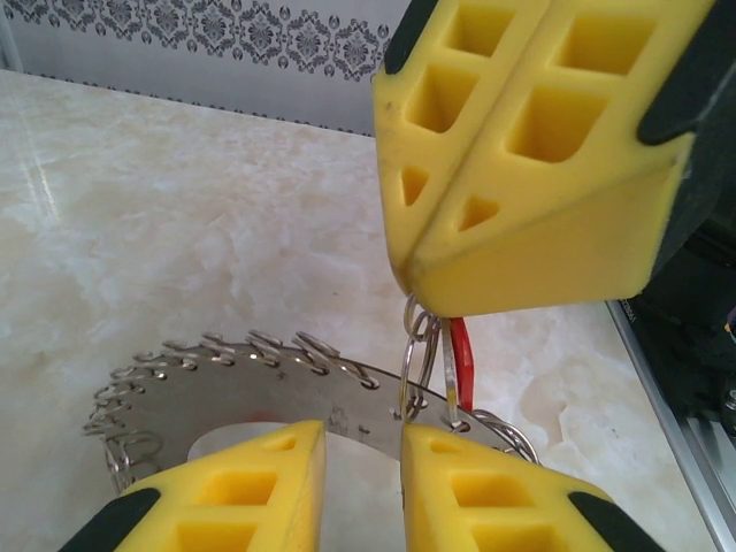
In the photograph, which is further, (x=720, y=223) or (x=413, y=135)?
(x=720, y=223)

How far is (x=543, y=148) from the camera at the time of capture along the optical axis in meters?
0.068

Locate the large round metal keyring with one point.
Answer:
(276, 345)

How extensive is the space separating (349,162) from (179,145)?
17.3 centimetres

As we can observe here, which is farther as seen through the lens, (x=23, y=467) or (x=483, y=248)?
(x=23, y=467)

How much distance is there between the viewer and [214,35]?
561mm

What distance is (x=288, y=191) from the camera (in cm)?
41.7

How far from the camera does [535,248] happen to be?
0.208ft

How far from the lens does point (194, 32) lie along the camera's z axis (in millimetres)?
562

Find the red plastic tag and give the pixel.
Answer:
[460,359]

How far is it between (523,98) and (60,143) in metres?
0.487

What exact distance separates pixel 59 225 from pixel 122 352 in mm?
143

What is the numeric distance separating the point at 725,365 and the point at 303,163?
386mm

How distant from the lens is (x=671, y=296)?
0.320 metres

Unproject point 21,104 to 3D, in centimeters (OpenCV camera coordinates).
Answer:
(-36.2, -18.8, 47.7)

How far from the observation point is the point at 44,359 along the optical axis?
0.806 ft

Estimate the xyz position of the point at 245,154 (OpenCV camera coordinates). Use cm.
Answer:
(-11.7, -12.7, 46.0)

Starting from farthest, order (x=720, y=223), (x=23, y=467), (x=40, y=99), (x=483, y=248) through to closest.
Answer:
(x=40, y=99) → (x=720, y=223) → (x=23, y=467) → (x=483, y=248)

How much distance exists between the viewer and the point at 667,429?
0.883ft
